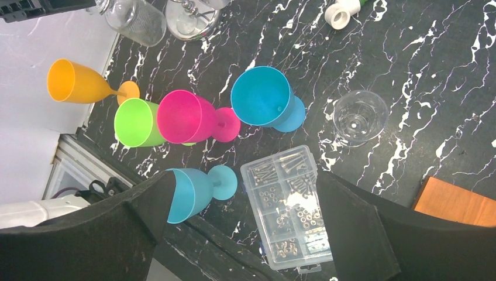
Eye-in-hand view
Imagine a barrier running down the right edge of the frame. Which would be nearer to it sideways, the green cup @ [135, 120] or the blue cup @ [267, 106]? The blue cup.
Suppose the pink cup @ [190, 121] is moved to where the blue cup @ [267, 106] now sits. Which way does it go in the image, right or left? Right.
